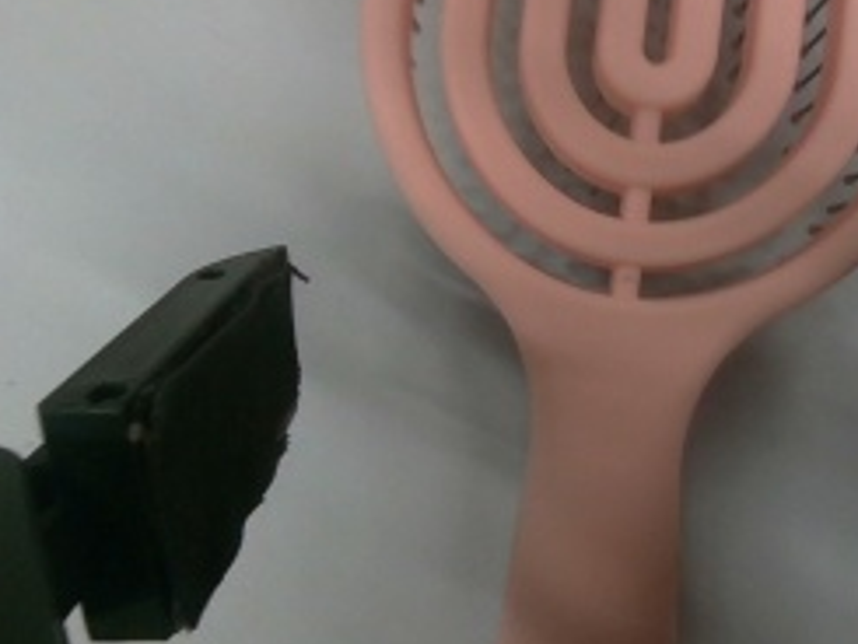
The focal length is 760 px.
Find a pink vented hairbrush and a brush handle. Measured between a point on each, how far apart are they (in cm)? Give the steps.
Pink vented hairbrush: at (677, 8), depth ≈ 9.3 cm
Brush handle: at (593, 565), depth ≈ 9.5 cm
Offset across the image ≈ 7.0 cm
Depth offset = 9.5 - 9.3 = 0.2 cm
Total distance = sqrt(offset across the image^2 + depth offset^2) = sqrt(7.0^2 + 0.2^2) = 7.0 cm
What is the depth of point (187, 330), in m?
0.070
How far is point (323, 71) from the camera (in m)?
0.125
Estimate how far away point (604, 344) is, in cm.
9.7
